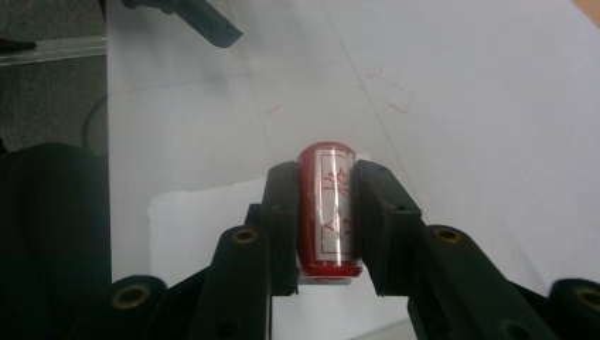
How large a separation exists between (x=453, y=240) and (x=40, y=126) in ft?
4.033

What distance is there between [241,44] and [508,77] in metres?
0.249

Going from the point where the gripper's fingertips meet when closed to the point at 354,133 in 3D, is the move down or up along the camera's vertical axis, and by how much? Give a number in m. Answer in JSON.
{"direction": "up", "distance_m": 0.034}

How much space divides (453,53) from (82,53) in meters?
1.277

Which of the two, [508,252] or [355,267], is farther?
[508,252]

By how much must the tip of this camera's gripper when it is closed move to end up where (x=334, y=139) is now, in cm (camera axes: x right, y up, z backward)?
(1.8, 2.9, -12.1)

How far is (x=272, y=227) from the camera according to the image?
0.246 feet

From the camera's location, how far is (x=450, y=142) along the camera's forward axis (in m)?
0.243

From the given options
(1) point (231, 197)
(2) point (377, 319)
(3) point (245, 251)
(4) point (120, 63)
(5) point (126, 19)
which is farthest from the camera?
(5) point (126, 19)

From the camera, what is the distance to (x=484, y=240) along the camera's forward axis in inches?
8.18

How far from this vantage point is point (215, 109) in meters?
0.233

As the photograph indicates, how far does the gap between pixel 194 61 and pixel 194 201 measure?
0.125m

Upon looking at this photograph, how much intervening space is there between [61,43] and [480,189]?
1417mm

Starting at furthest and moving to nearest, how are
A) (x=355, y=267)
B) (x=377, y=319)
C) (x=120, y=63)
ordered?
(x=120, y=63) > (x=377, y=319) > (x=355, y=267)

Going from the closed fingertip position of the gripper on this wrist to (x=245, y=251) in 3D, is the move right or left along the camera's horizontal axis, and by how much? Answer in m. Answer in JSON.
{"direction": "left", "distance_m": 0.020}

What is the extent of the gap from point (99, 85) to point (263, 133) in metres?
1.087

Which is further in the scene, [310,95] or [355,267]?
[310,95]

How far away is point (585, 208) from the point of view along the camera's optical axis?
22.9 centimetres

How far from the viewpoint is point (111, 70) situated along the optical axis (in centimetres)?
24.0

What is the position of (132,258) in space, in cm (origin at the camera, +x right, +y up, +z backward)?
(-9.7, -5.2, -17.8)

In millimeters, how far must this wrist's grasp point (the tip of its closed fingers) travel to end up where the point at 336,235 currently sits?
28

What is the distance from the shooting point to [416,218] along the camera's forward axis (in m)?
0.074

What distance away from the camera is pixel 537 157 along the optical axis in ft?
0.805

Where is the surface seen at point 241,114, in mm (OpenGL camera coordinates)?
(-44, 42, -234)

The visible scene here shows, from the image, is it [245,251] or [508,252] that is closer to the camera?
[245,251]

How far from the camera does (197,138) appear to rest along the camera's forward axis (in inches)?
8.67

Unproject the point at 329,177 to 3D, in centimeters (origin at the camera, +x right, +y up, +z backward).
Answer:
(0.9, -0.3, -9.3)
